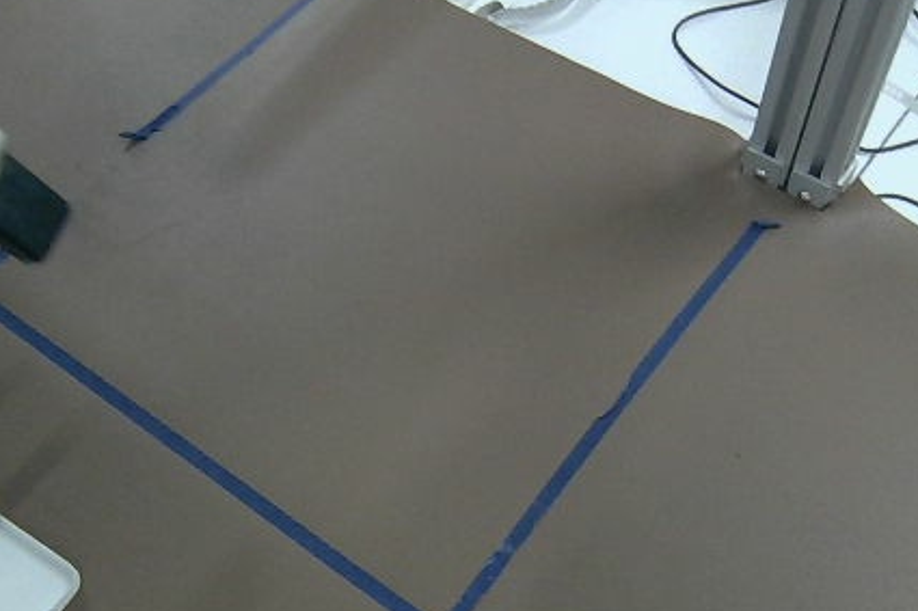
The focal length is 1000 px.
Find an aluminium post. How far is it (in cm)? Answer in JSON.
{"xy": [828, 63], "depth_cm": 57.0}
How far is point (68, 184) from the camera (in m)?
0.702
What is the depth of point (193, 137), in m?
0.719
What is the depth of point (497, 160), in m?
0.694
